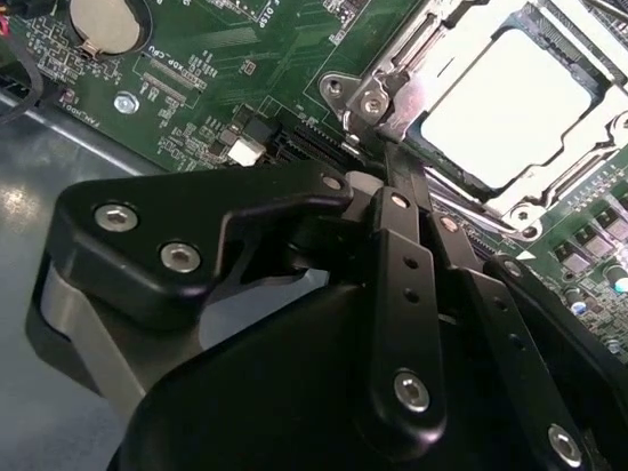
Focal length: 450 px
Before I do anything, I need to know how wide the small flat square metal cpu located at (512, 106) is. A rough figure will do.
=> About 4 cm.
depth of the small flat square metal cpu located at (512, 106)
A rough figure will do.
=> About 14 cm.
Distance between the flat motherboard located at (260, 37) and the small flat square metal cpu located at (512, 106) please
A rough figure will do.
=> About 8 cm.
What's the camera depth reading for the flat motherboard located at (260, 37)? A rough figure will do.
=> About 14 cm.
